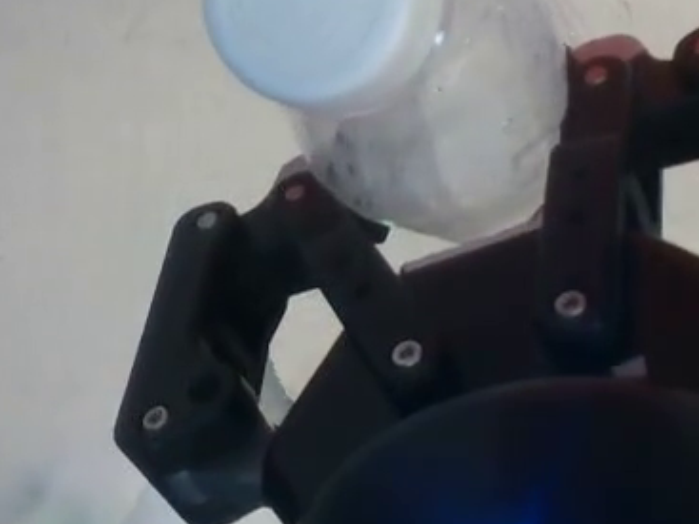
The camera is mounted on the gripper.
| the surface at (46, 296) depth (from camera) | 62.6 centimeters |
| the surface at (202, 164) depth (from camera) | 57.0 centimeters |
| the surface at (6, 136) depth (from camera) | 52.5 centimeters |
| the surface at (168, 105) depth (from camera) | 53.2 centimeters |
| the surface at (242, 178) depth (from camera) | 58.5 centimeters |
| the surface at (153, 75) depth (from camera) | 51.4 centimeters |
